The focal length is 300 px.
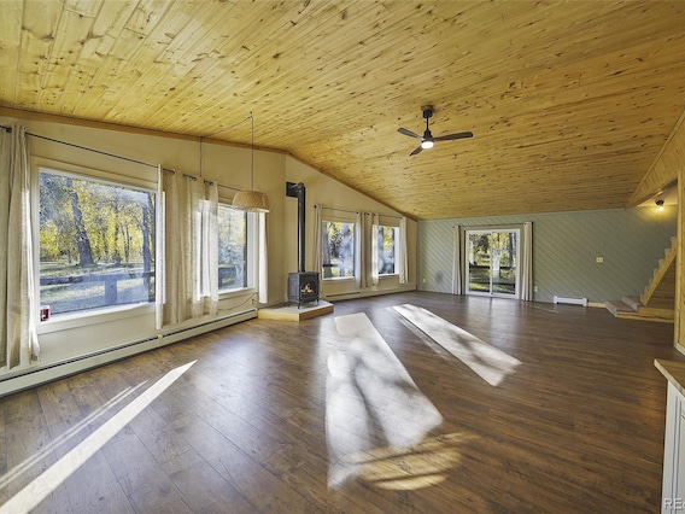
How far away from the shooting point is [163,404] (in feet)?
8.55

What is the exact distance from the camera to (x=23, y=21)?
1.92m

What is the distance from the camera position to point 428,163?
19.1ft

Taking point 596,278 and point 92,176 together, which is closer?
point 92,176

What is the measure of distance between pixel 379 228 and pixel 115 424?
7317mm

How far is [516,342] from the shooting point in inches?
163

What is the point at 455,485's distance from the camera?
1607 mm

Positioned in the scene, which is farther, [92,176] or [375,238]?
[375,238]

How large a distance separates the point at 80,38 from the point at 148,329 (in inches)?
127

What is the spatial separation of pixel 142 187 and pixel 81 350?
6.65ft

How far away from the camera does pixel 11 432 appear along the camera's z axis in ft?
7.51

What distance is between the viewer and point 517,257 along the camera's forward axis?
25.9ft

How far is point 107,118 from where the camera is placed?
3.52 metres

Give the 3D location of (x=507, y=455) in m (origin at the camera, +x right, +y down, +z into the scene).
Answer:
(1.04, 1.24, 1.82)

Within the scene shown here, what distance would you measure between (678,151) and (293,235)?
621 centimetres

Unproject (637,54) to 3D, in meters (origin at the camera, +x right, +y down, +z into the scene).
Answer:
(2.95, -2.02, 2.85)

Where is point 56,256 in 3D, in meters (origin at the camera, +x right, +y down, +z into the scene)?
(-3.00, -0.01, 3.30)

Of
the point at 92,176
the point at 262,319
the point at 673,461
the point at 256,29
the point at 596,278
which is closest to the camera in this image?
the point at 673,461

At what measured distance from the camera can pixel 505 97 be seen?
3.70 metres

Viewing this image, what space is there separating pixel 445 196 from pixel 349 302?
3.58 m

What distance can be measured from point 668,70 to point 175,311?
647cm

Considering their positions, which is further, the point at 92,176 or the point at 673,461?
the point at 92,176

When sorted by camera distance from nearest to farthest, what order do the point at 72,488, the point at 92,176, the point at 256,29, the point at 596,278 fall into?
1. the point at 72,488
2. the point at 256,29
3. the point at 92,176
4. the point at 596,278
